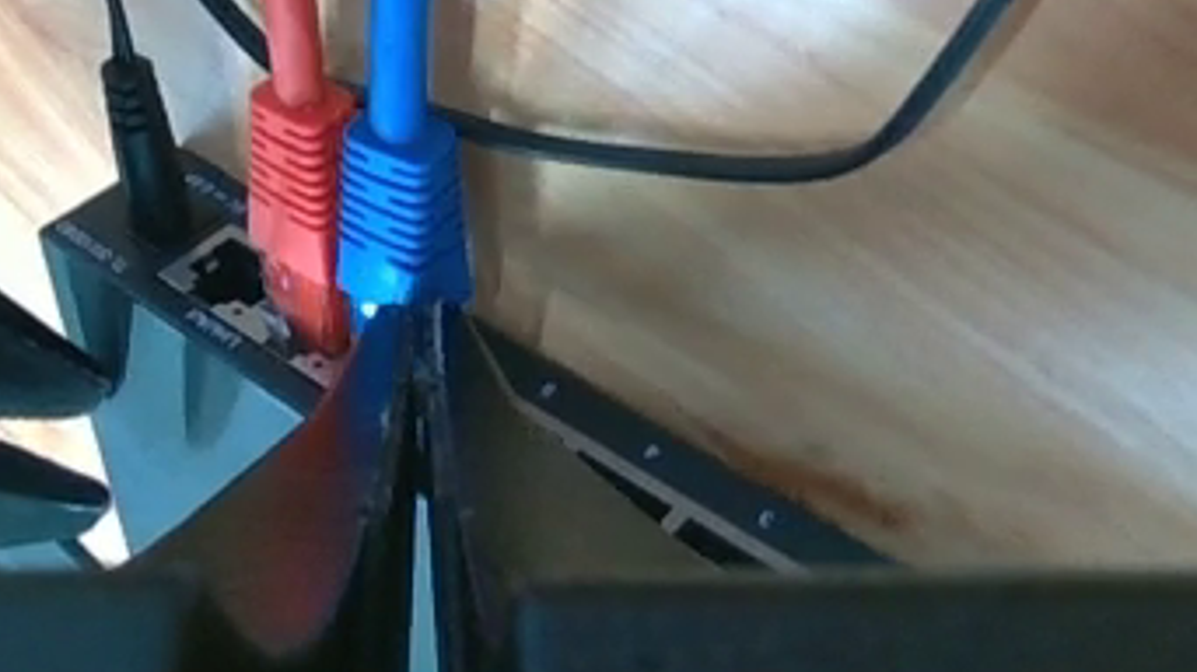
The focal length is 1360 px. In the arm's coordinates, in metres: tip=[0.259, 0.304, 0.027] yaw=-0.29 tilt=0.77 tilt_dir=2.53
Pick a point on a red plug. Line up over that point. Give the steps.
Red plug: pixel (295, 138)
Going straight down, the gripper lands at: (497, 286)
Error right in the picture ≈ -0.019 m
Error up in the picture ≈ 0.017 m
Picture right, in the arm's axes = (cos(yaw), sin(yaw)) = (cos(-0.29), sin(-0.29)) = (0.958, -0.286)
Picture up, in the arm's axes = (-sin(yaw), cos(yaw)) = (0.286, 0.958)
Move = error right × picture right + error up × picture up = -0.019 × (0.958, -0.286) + 0.017 × (0.286, 0.958) = (-0.013, 0.022) m
New position = tip + move = (0.259, 0.304) + (-0.013, 0.022) = (0.246, 0.326) m
Distance to move = √((-0.013)² + 0.022²) = 0.026 m
Already lined up (within 0.02 m)? 0.026 ≥ 0.02, so no
